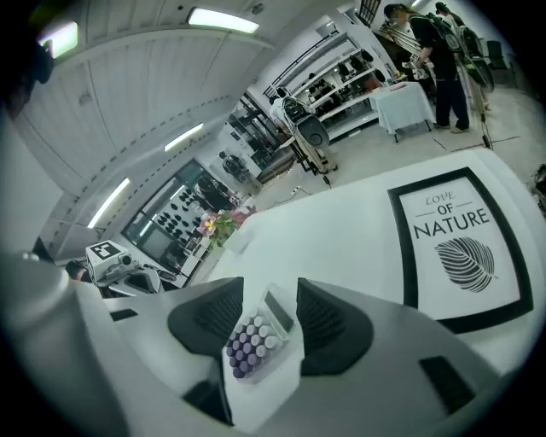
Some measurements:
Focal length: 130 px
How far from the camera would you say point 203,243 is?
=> Close to 381 cm.
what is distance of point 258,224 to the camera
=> Its depth is about 48 cm.
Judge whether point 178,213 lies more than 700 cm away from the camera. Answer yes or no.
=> no
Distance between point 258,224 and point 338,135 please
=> About 323 cm, straight-line.
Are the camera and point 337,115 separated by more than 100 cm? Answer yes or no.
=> yes
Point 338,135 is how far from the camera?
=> Around 254 cm.
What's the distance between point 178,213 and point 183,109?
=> Straight line: 304 cm.
